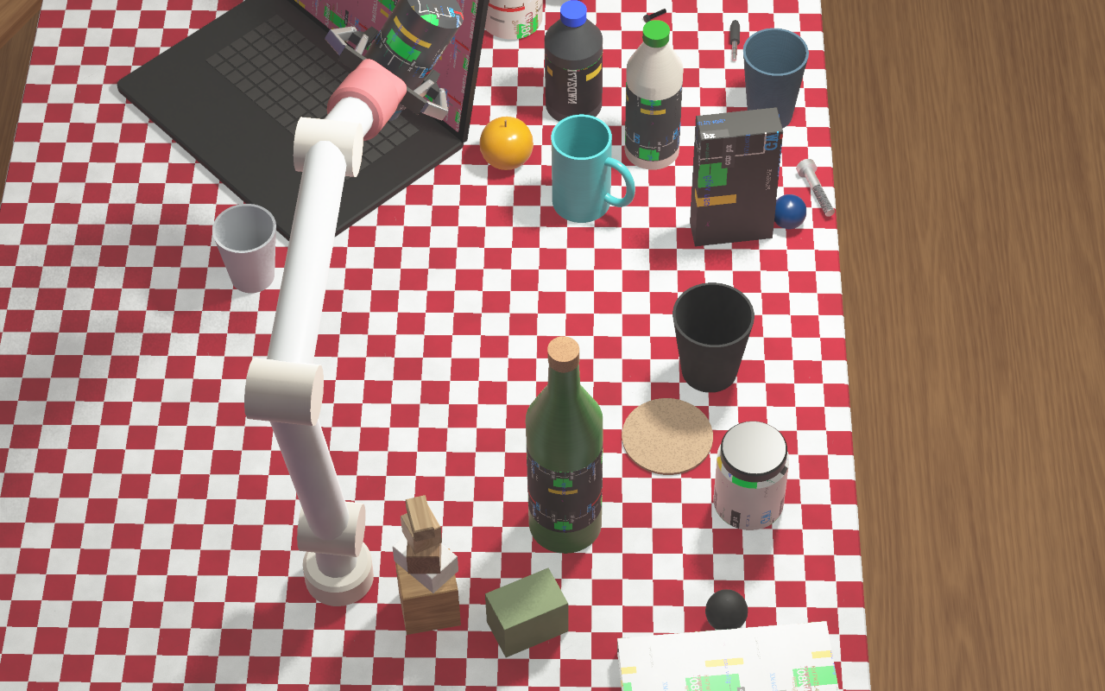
| range to the bolt located at 809,173 | 9 ft |
| range to the mug located at 584,169 | 9 ft |
| range to the laptop located at 286,77 | 9 ft |
